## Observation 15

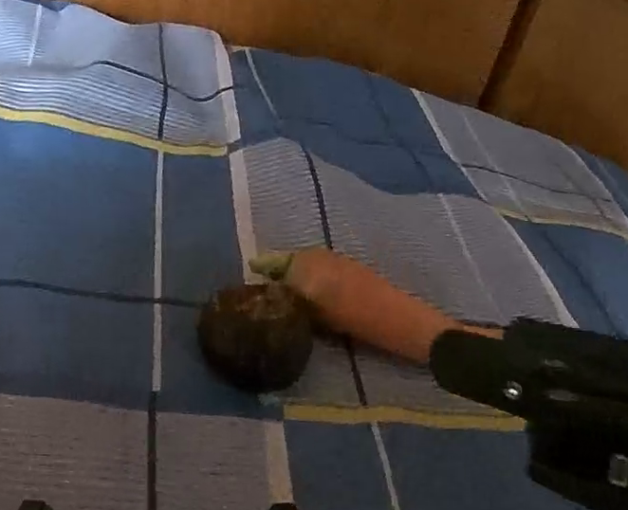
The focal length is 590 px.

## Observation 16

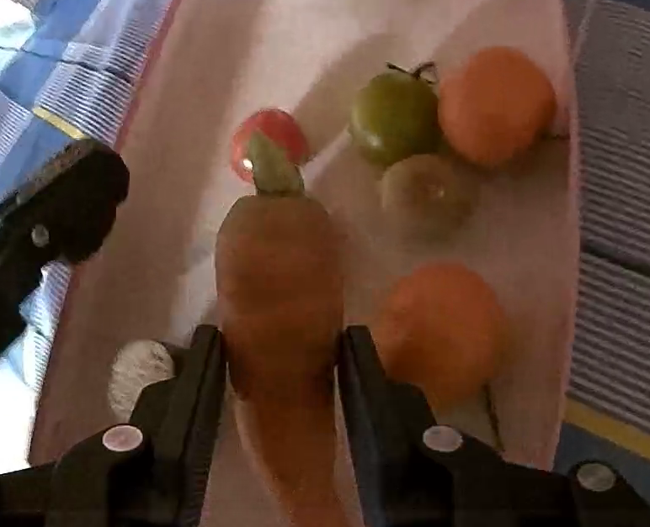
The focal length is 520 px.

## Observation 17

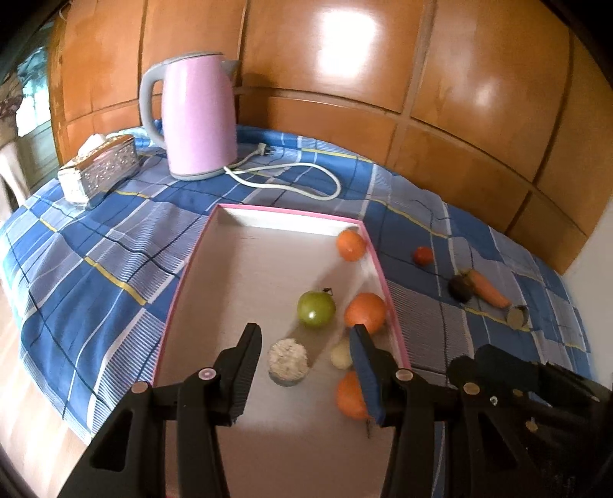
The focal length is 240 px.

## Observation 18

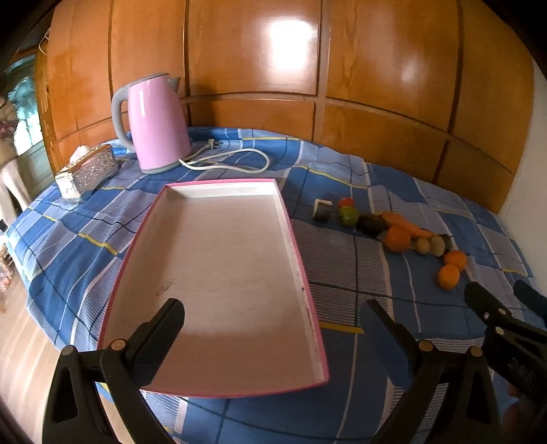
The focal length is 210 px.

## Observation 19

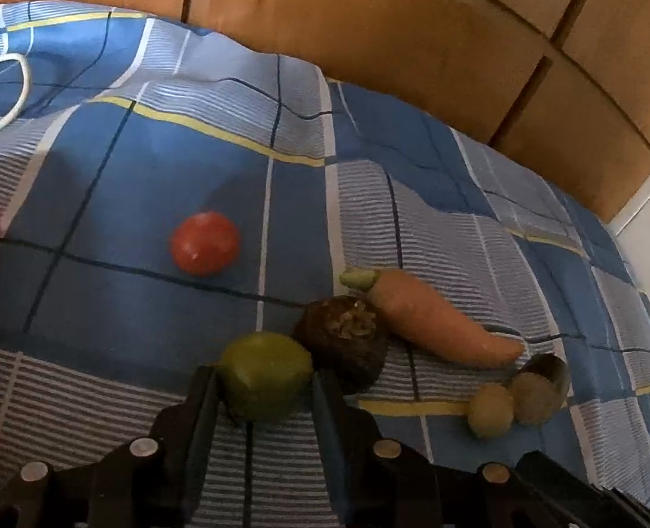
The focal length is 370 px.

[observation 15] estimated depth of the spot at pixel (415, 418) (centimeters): 21.2
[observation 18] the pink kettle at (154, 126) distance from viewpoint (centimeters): 36.5
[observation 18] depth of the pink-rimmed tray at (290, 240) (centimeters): 23.3
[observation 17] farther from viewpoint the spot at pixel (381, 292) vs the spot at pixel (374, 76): spot at pixel (374, 76)
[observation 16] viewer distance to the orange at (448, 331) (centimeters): 12.6
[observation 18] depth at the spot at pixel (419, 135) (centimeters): 41.4
